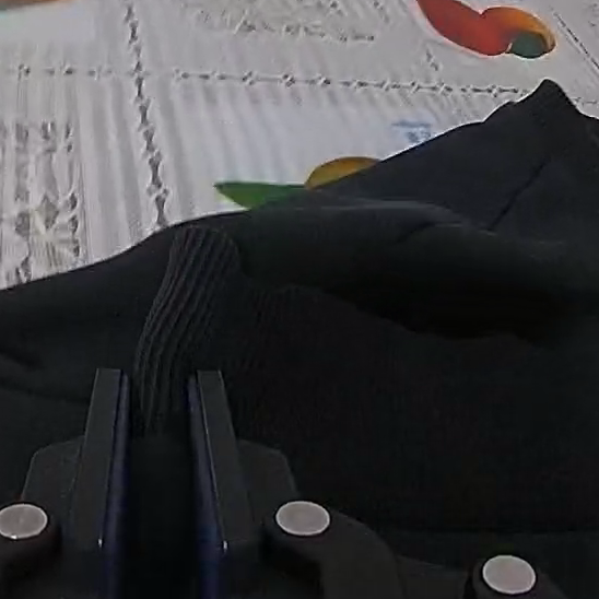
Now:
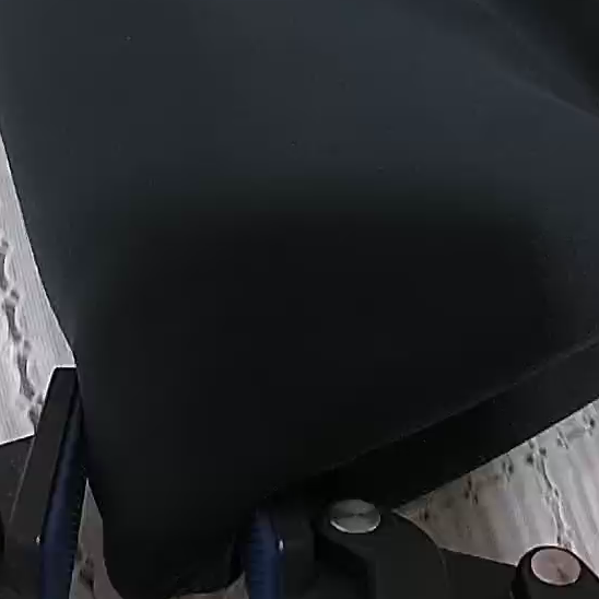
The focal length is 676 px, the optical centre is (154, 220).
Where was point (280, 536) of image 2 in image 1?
on the gripper
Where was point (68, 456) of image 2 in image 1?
on the gripper
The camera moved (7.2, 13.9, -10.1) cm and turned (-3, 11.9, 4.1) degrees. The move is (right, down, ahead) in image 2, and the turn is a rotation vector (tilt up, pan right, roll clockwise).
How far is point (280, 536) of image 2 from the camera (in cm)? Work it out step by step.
Match in image 1: it moves with the camera, so can't triangulate
Depth by eye: about 7.7 cm
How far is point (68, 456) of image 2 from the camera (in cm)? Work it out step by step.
Match in image 1: it moves with the camera, so can't triangulate
Depth by eye: about 9.3 cm
